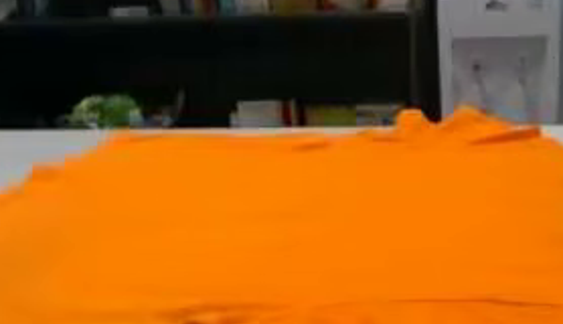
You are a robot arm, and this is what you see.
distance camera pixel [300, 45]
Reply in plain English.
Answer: The range from the camera to pixel [300, 45] is 213.2 cm.
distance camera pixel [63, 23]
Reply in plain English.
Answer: The range from the camera to pixel [63, 23] is 209.9 cm.
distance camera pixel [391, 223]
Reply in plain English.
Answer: The range from the camera to pixel [391, 223] is 48.2 cm.
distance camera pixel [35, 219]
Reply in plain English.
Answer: The range from the camera to pixel [35, 219] is 58.7 cm.
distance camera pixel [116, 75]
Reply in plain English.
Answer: The range from the camera to pixel [116, 75] is 238.5 cm.
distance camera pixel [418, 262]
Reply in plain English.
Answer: The range from the camera to pixel [418, 262] is 41.6 cm.
